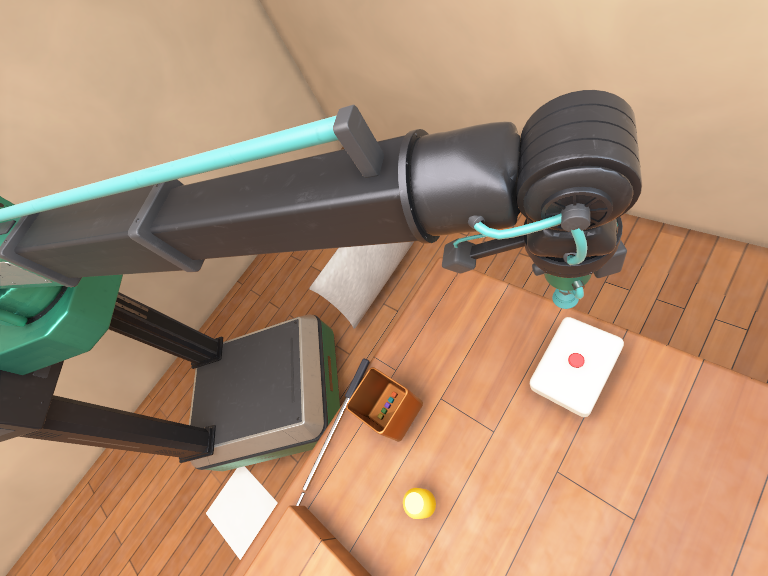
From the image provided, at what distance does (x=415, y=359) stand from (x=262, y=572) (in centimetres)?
40.7

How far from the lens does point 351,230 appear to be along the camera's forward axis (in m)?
0.309

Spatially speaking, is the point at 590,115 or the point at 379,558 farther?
the point at 379,558

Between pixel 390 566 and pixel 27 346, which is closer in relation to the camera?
pixel 390 566

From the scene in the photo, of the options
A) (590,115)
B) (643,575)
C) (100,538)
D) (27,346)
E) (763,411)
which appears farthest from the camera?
(100,538)

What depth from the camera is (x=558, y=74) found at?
1142mm

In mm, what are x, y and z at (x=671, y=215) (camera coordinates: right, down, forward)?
(1001, -252, 1340)

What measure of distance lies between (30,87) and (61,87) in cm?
8.0

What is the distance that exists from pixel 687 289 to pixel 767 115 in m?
0.540

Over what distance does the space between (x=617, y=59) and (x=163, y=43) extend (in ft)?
4.991

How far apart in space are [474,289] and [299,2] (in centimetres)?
144.4

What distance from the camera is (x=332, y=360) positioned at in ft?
4.967

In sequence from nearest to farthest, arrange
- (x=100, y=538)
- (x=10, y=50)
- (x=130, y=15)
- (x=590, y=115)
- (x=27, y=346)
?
1. (x=590, y=115)
2. (x=27, y=346)
3. (x=10, y=50)
4. (x=130, y=15)
5. (x=100, y=538)

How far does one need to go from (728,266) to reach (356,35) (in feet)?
5.031

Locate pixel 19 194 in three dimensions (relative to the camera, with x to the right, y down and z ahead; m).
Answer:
(-1.212, -0.311, 1.280)

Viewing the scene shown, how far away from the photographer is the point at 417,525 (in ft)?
1.919

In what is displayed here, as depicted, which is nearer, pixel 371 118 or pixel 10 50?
pixel 10 50

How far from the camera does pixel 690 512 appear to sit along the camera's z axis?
483 millimetres

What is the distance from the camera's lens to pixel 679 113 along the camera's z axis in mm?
1039

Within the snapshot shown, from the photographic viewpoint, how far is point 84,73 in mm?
1291

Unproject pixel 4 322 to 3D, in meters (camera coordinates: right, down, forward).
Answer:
(-0.733, 0.067, 0.743)

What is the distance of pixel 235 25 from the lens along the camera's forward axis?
1.590 metres

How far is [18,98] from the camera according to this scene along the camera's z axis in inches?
47.09
